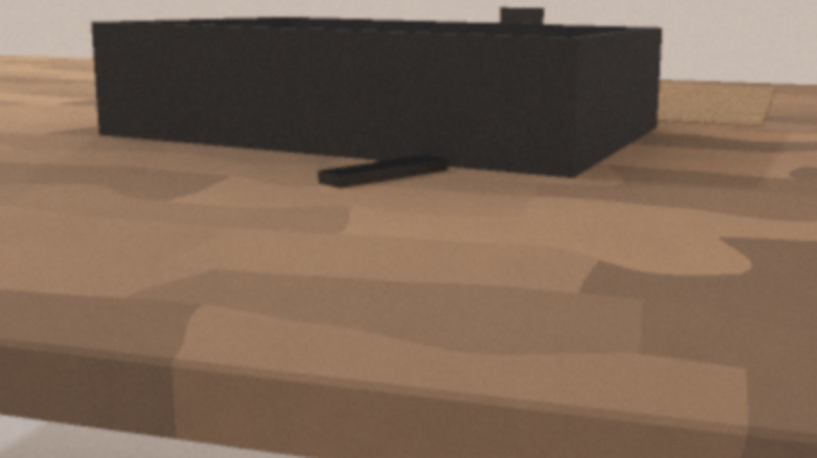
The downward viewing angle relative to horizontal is 14 deg.
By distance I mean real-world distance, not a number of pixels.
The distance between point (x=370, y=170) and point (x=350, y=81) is 4.0 in.
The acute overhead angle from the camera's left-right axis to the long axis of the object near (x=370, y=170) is 41 deg.
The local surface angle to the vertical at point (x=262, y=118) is 0 deg.
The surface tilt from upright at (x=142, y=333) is 90 deg.
